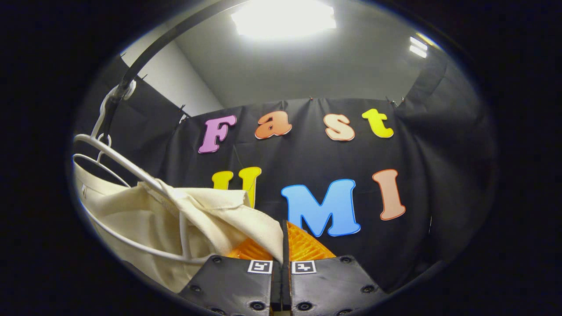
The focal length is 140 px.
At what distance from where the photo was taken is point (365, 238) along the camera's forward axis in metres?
0.454

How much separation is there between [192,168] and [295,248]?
34.33 inches

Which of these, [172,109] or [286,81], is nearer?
[172,109]

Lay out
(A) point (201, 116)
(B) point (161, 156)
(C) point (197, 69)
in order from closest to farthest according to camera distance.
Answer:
(B) point (161, 156) → (A) point (201, 116) → (C) point (197, 69)

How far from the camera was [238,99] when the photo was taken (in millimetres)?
2363

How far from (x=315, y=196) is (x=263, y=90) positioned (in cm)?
225.3

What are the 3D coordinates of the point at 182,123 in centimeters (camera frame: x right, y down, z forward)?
(-90.8, -39.6, 100.5)

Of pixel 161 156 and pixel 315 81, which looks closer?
pixel 161 156

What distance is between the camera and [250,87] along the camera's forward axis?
2079 millimetres

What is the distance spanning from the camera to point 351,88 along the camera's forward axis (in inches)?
72.69

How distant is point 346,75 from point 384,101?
1255 mm

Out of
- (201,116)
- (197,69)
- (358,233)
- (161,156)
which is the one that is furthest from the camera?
(197,69)

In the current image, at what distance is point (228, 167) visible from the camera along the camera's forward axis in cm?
72.7

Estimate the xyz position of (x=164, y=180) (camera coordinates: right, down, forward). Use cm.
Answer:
(-81.4, 15.1, 71.4)

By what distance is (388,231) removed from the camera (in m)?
0.441

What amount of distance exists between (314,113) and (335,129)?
192 mm

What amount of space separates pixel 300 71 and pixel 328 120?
1.558 m

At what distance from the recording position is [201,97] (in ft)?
6.287

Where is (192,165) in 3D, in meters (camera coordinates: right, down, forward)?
(-0.564, 0.027, 0.763)

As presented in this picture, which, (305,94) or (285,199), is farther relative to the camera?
(305,94)

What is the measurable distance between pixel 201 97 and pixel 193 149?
1.798 metres

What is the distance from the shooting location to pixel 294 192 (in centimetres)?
61.0

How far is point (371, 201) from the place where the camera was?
0.527 m
